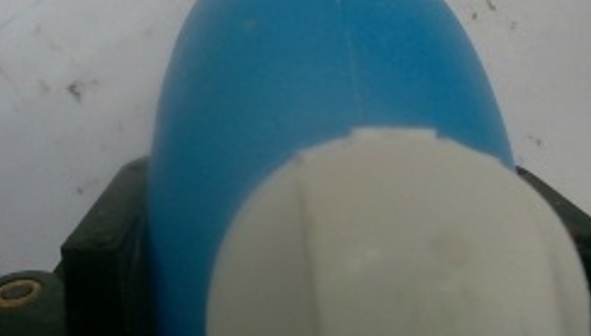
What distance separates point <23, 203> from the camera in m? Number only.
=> 0.219
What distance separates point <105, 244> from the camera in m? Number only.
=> 0.071
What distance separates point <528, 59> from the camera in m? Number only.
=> 0.241
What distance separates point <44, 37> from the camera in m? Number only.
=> 0.218
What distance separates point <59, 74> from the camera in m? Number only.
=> 0.219
